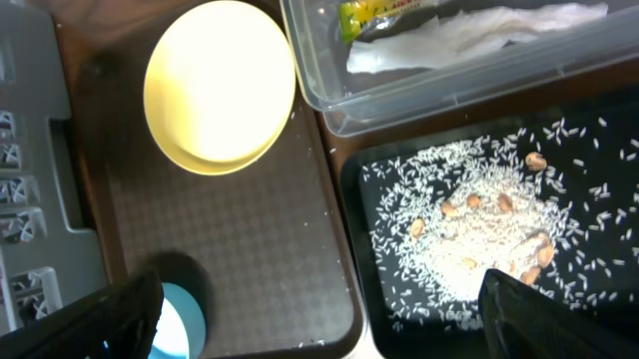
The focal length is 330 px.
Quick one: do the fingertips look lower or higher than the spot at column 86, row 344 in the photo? higher
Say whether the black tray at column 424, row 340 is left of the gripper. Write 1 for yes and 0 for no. 0
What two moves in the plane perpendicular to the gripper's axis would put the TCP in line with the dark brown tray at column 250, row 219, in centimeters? 7.3 cm to the left and 11.5 cm down
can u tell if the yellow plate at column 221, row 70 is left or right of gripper left
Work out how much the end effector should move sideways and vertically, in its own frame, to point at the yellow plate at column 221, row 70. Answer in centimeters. 10.9 cm to the left and 3.1 cm up
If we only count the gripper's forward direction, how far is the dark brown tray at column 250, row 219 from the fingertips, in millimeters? approximately 227 mm
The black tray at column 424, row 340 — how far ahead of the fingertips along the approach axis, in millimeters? approximately 137 mm
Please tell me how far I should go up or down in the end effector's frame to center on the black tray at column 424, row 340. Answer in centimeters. 18.8 cm down
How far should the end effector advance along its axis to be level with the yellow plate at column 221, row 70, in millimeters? approximately 305 mm
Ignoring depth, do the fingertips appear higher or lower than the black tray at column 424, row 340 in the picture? higher
